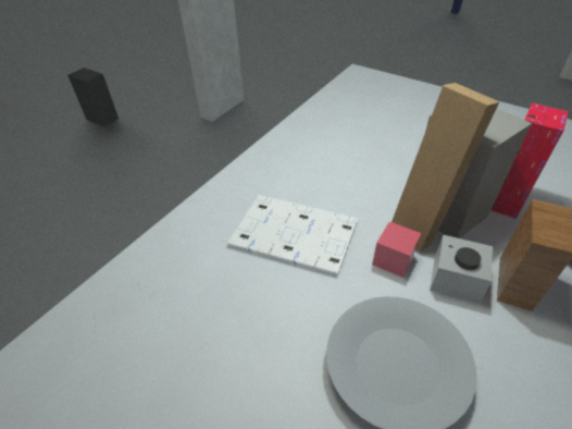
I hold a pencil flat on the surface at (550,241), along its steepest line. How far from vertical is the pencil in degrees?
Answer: 89
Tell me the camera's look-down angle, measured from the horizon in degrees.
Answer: 43
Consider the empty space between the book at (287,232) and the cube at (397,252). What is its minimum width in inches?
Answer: 1.7
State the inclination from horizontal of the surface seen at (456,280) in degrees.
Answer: 90
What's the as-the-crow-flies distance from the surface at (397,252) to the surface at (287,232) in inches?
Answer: 6.8
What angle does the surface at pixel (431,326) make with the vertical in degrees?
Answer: 61
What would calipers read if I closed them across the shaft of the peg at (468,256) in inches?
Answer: 1.3
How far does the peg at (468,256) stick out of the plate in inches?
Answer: 0.4
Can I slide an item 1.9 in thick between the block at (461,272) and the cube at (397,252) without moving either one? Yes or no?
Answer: no
